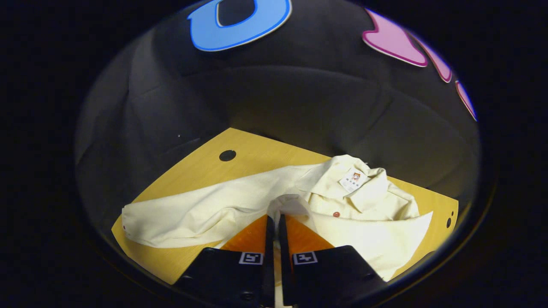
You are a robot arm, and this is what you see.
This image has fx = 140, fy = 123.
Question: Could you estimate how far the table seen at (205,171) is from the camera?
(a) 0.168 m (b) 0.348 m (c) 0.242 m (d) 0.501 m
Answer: b

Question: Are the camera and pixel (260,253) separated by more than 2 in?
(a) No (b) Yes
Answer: b

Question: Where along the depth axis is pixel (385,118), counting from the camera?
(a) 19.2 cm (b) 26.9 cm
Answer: a

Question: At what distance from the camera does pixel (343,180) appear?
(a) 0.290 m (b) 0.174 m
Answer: a

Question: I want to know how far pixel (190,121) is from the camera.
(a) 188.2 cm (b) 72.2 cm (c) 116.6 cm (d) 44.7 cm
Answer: d

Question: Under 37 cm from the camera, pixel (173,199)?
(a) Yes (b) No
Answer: a

